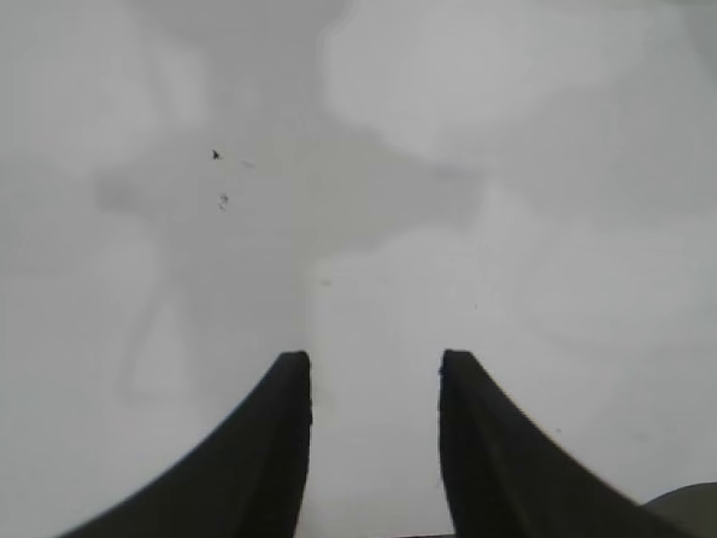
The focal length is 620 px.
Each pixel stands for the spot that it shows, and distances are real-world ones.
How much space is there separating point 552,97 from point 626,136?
0.129ft

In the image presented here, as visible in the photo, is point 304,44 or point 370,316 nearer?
point 304,44

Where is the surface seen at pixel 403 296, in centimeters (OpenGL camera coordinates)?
(2.2, -1.3, -30.8)

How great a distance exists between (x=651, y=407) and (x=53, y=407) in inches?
12.29

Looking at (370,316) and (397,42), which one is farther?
(370,316)

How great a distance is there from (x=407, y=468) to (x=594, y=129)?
0.199 meters

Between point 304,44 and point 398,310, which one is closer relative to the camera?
point 304,44

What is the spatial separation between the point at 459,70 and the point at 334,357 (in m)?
0.152

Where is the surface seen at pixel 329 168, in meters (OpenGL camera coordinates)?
(-0.013, 0.046, -0.287)

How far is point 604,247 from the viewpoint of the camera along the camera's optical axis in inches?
11.70

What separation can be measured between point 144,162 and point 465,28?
15.5cm

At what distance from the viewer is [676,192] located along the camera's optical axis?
11.32 inches

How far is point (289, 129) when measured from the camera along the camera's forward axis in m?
0.281

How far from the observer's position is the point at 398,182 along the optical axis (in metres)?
0.288

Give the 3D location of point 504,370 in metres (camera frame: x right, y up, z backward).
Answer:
(0.075, -0.052, -0.320)

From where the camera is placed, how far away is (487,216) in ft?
0.962

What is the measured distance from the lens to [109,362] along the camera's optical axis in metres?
0.323

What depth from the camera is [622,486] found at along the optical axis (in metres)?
0.343

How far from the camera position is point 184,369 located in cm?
32.3

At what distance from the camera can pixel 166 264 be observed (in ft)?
0.999

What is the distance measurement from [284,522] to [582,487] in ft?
0.149
